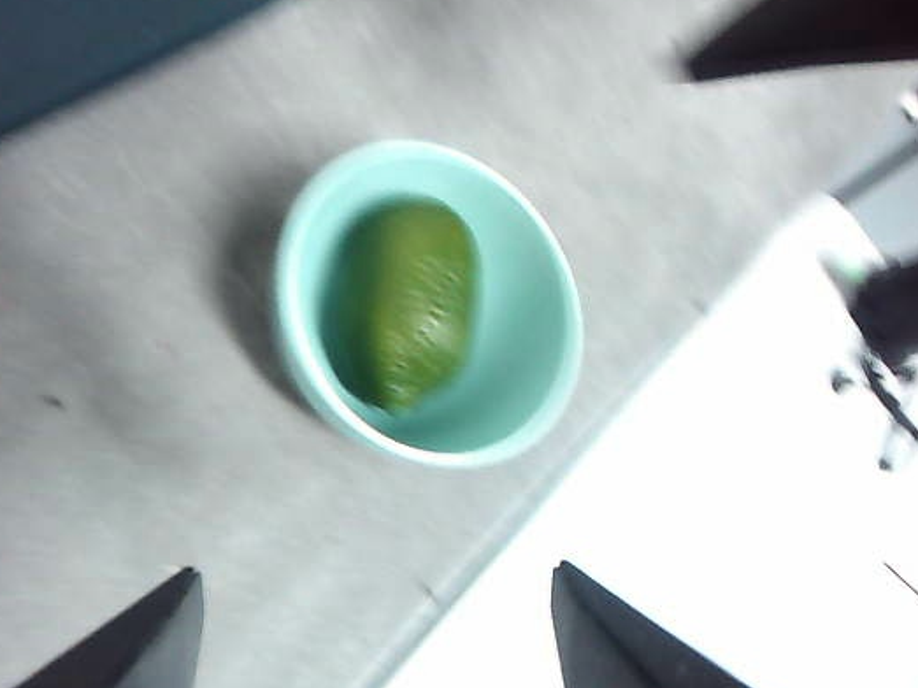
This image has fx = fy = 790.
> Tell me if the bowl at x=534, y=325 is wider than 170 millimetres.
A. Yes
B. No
B. No
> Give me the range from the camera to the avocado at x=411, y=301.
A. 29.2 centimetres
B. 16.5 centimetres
A. 29.2 centimetres
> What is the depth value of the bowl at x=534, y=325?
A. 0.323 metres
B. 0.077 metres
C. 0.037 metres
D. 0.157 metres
A. 0.323 metres
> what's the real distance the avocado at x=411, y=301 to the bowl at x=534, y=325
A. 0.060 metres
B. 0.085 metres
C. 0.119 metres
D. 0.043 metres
A. 0.060 metres
